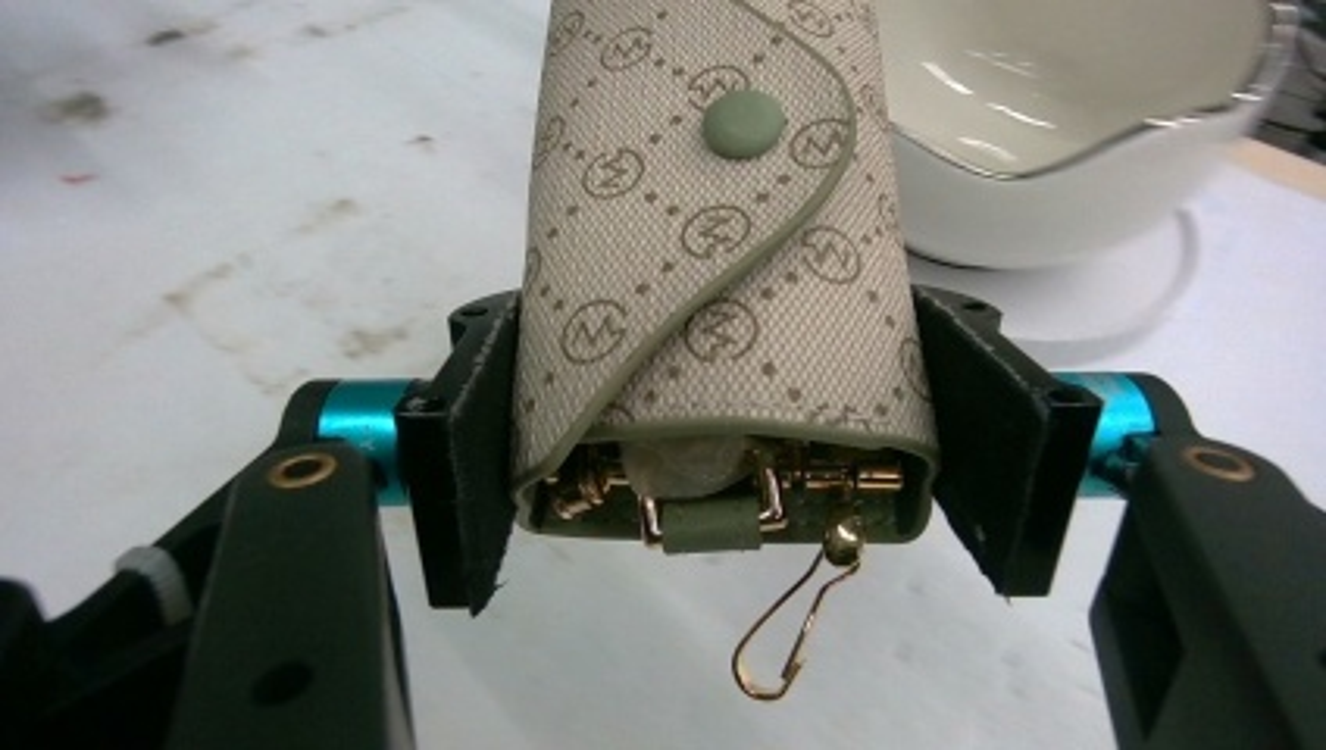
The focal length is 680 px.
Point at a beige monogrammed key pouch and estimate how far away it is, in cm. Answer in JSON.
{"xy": [720, 348], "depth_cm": 8.6}
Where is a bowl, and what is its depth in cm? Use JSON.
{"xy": [1074, 101], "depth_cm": 24.0}
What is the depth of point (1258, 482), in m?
0.068
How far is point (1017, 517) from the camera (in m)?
0.080
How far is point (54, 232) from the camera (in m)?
0.255
